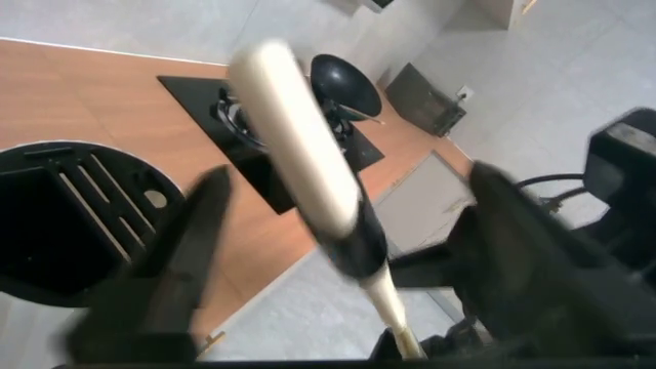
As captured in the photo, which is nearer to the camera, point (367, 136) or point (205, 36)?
point (205, 36)

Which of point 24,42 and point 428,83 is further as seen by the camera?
point 428,83

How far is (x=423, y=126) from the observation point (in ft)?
5.415

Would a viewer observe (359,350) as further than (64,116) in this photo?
Yes

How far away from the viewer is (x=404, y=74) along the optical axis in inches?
64.24

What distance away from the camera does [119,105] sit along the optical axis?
1.937 ft

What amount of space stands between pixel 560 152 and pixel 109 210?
6.022 ft

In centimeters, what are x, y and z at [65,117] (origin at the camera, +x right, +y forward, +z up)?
(-39.6, 49.9, 10.9)

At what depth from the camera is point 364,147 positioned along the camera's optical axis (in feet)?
3.653

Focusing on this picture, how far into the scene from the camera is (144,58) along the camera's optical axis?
2.416 ft

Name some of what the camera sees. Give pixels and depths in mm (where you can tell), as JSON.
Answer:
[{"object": "dark pan", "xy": [343, 87], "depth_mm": 1125}, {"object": "handle", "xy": [302, 154]}]

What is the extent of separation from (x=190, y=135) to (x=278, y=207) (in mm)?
227

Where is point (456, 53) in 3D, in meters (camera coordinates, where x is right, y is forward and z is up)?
(0.664, 1.686, 0.689)

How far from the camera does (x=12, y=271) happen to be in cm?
18.9

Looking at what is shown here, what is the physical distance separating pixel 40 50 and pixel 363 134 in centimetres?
86.8

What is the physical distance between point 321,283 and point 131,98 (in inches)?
53.42

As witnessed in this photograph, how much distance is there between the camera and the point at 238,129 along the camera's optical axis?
2.541ft

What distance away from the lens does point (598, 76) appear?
4.712 feet
